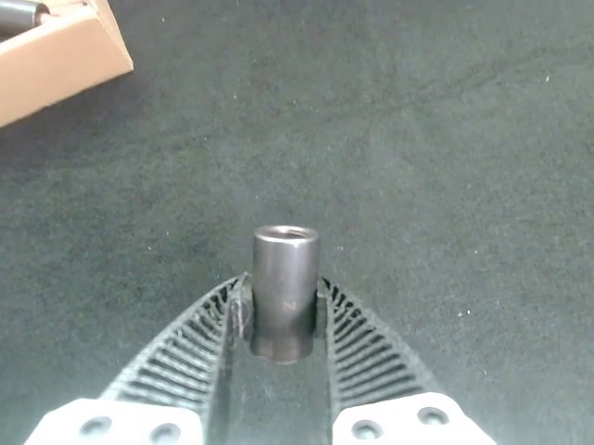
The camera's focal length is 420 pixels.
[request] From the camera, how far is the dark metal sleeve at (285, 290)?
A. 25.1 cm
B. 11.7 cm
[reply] B
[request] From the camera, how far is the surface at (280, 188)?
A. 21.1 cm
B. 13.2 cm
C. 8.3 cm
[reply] A
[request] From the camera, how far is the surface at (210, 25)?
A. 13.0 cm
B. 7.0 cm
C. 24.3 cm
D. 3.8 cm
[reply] C
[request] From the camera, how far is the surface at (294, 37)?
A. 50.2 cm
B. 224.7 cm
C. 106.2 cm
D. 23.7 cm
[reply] D
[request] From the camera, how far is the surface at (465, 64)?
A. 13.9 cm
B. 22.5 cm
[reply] B
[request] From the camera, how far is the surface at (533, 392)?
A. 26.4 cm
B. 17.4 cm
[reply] B
